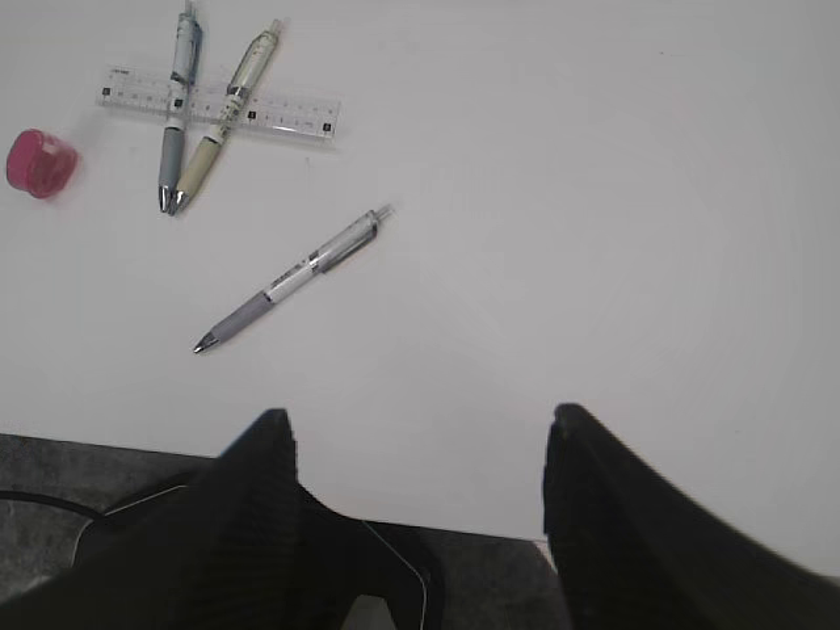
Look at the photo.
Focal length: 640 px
### Which way, right or left, is the correct direction to pan the camera to centre the pink sharpener?
left

### If I crop the image to keep only what lies left of the gripper, will the pink sharpener still be in the crop?
yes

